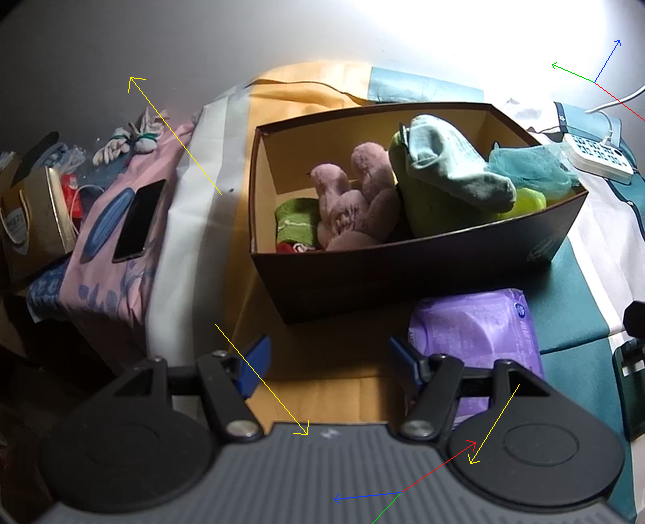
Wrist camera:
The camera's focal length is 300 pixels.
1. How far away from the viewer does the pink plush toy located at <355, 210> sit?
284 millimeters
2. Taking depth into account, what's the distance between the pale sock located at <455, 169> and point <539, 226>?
103 millimeters
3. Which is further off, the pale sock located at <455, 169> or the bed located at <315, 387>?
The bed
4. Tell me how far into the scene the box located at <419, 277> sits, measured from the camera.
236 millimeters
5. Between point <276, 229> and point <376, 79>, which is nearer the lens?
Point <276, 229>
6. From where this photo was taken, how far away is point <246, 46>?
469 millimeters
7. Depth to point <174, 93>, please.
543 millimeters
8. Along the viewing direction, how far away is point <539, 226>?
218 millimeters
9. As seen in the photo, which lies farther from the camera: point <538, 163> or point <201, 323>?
Point <201, 323>
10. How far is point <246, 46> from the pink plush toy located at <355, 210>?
480 millimeters
